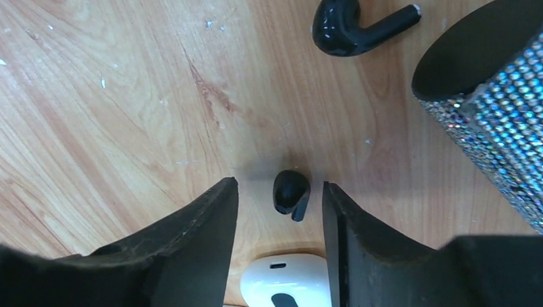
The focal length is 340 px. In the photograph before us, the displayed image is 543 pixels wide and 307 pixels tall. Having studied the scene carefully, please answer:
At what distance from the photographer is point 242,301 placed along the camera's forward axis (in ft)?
0.740

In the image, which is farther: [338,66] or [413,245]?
[338,66]

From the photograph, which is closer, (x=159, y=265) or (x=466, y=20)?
(x=159, y=265)

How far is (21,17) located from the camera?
12.5cm

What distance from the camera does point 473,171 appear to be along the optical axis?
5.26 inches

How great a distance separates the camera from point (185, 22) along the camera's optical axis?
4.57 inches

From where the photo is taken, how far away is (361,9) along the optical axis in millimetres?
103

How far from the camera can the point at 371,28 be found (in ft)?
0.321

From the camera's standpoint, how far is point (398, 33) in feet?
0.327

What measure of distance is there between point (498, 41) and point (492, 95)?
0.015m

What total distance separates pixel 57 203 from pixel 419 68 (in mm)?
192

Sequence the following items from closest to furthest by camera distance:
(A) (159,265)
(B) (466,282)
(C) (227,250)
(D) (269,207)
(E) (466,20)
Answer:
1. (B) (466,282)
2. (A) (159,265)
3. (E) (466,20)
4. (C) (227,250)
5. (D) (269,207)

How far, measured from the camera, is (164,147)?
0.153 meters

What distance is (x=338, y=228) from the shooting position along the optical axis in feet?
0.291

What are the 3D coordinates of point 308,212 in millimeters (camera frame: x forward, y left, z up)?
(165, -18, -28)

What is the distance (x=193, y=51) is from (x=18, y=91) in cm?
8.2

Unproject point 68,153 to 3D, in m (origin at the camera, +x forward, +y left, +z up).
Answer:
(0.165, 0.095, 0.000)

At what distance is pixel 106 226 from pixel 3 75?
0.092 m

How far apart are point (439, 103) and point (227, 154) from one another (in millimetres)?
91

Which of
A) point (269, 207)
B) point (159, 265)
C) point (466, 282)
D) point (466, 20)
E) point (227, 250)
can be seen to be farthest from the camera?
point (269, 207)

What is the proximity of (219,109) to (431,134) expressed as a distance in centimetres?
8.3

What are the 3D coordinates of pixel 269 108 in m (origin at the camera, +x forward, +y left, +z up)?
(0.131, 0.001, 0.017)
